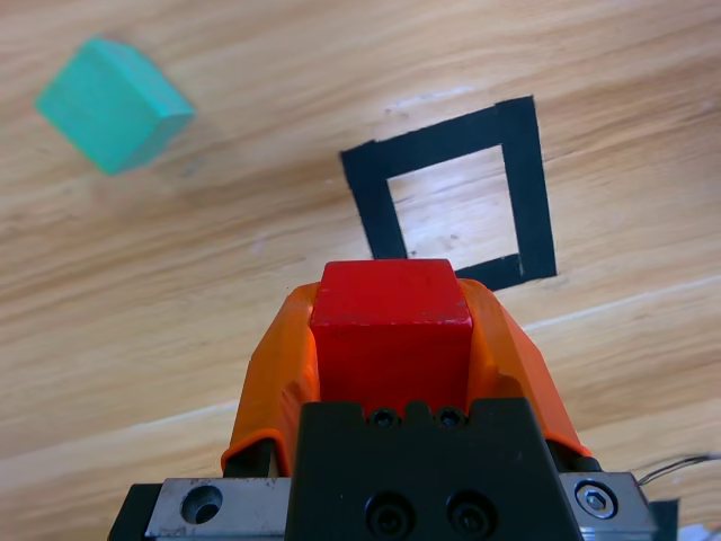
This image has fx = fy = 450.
Question: Please tell me the depth of the surface at (36,285) as seen from the camera.
[A] 38.9cm [B] 25.7cm [C] 58.7cm
Answer: B

Question: For this image, determine the depth of the surface at (110,156).
[A] 19.3cm [B] 13.5cm
Answer: A

Question: the depth at the surface at (121,94)?
[A] 18.4cm [B] 10.0cm
Answer: A

